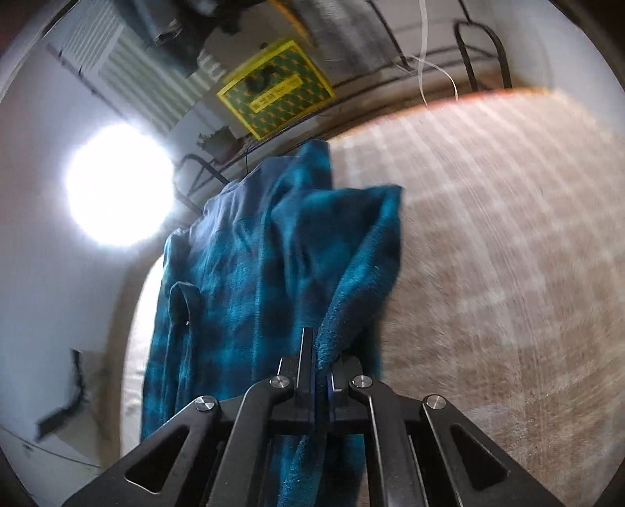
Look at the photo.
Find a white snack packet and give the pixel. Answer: no white snack packet visible
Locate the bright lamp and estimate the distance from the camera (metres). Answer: (117, 183), 0.537 m
